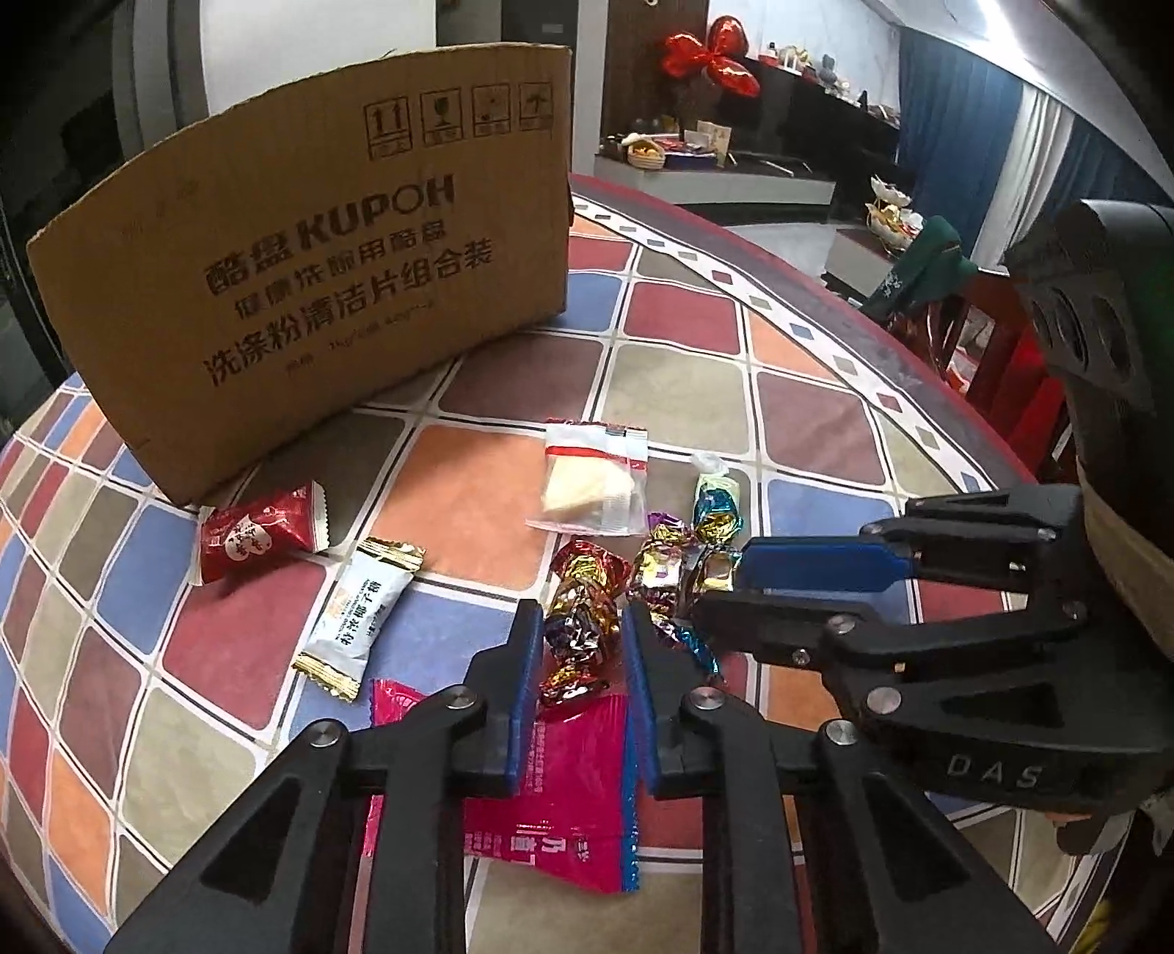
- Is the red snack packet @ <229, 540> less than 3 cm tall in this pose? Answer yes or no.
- Yes.
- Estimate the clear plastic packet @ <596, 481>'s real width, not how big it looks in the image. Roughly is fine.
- 4 cm.
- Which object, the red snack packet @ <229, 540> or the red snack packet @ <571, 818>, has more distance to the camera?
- The red snack packet @ <229, 540>.
